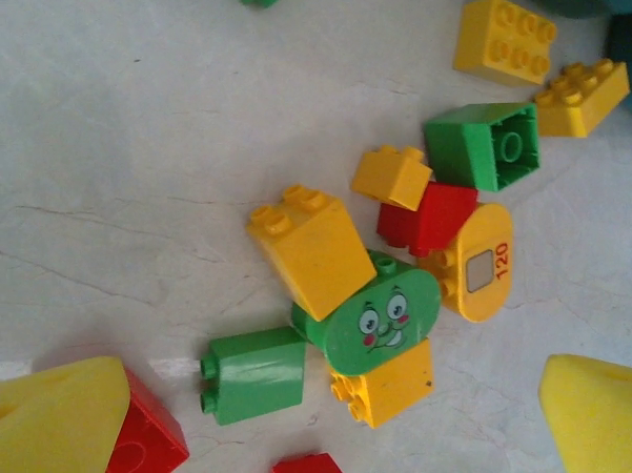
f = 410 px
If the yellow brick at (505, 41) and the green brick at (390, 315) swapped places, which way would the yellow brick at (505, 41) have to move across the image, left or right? Left
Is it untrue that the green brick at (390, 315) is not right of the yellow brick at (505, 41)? No
